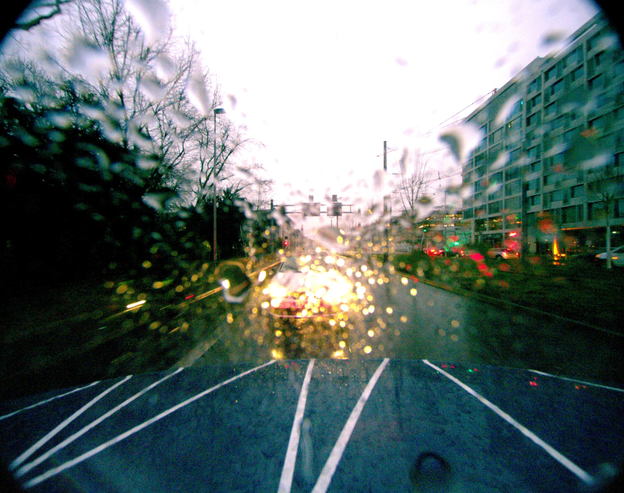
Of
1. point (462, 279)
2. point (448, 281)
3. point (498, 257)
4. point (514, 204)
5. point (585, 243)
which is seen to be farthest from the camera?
point (514, 204)

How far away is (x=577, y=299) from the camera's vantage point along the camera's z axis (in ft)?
19.9

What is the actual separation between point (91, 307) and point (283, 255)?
28.7m

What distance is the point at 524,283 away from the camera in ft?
27.9

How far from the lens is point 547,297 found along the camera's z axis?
6238 mm

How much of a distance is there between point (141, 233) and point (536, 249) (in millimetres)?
55593

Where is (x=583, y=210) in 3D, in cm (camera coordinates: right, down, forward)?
(3777, -534, 3063)

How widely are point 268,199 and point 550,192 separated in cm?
4449

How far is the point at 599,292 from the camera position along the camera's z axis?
6659 millimetres

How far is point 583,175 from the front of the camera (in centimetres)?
3076

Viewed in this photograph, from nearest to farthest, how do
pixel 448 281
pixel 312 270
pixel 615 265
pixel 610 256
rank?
pixel 312 270, pixel 448 281, pixel 610 256, pixel 615 265

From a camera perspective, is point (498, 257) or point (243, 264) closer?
point (243, 264)

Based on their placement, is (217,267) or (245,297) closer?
(245,297)

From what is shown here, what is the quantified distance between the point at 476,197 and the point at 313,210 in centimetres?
4832

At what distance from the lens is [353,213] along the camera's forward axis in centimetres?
2769

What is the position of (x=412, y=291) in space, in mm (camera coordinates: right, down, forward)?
(3513, 1512, 7799)

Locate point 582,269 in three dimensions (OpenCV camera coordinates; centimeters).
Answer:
(1560, 119, 1268)

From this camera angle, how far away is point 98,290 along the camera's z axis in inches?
185

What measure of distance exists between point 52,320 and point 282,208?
24.8 meters

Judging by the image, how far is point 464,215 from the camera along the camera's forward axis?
191ft

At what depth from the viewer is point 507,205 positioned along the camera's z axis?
4525cm

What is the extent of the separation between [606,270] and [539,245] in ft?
115

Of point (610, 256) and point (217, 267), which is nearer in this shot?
point (217, 267)
